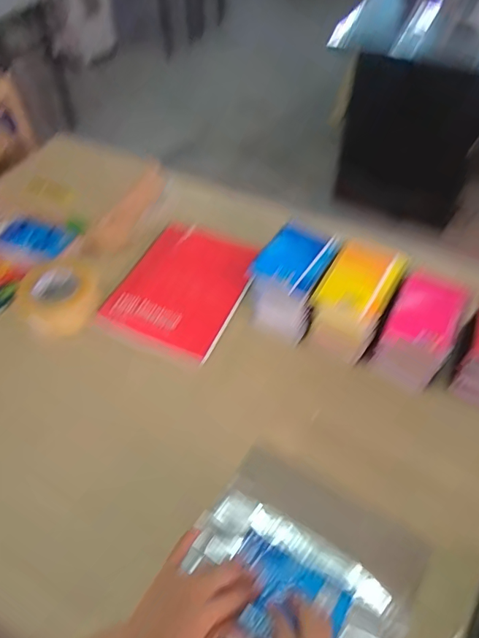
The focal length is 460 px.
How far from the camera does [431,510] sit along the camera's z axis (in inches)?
29.93

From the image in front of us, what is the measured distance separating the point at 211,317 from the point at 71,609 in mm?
502

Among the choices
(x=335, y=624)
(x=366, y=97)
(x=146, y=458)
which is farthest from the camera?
(x=366, y=97)

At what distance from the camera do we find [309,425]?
803mm

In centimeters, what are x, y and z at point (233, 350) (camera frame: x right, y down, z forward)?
(-1.0, 5.3, 76.4)

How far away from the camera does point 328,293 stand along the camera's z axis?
0.694 meters

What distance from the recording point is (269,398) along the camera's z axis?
78.6 cm

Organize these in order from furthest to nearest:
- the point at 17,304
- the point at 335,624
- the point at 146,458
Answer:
the point at 17,304
the point at 146,458
the point at 335,624

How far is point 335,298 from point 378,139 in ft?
6.422

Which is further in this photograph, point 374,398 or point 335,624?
point 374,398

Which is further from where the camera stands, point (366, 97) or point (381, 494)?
point (366, 97)

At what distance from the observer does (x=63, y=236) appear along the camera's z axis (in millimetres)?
887

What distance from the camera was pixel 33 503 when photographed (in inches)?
26.17

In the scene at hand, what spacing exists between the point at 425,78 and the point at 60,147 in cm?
186.9

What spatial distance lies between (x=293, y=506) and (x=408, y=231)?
2089 mm

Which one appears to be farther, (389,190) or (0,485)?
(389,190)

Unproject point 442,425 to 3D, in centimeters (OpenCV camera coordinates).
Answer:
(33.9, 17.9, 76.6)

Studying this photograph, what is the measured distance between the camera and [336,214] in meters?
2.575

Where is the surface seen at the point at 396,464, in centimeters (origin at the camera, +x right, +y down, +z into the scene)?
(27.1, 25.1, 78.8)

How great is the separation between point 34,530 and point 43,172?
0.670 m

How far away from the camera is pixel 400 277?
2.341 ft

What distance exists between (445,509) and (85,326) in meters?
0.679

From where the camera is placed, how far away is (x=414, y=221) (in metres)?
2.498
